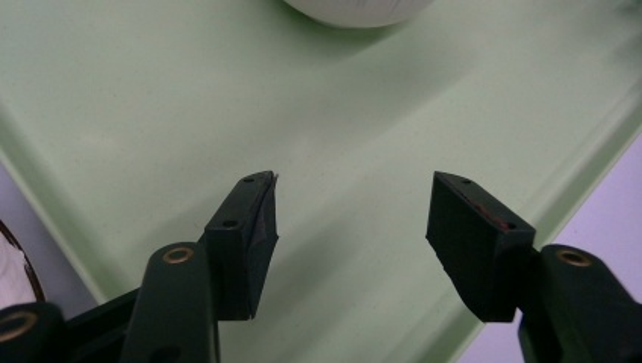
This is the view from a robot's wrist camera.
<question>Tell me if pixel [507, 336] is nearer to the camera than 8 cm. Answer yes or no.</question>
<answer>No</answer>
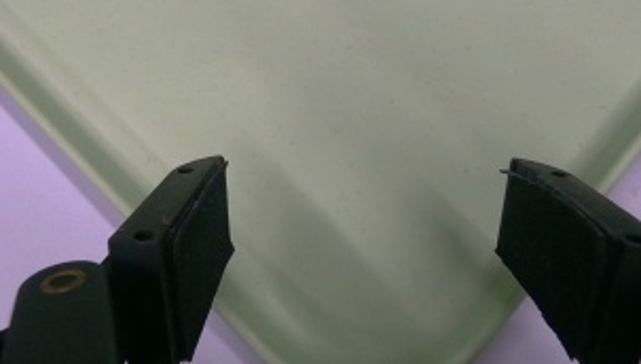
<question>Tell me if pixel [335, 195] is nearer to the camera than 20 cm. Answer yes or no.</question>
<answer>Yes</answer>
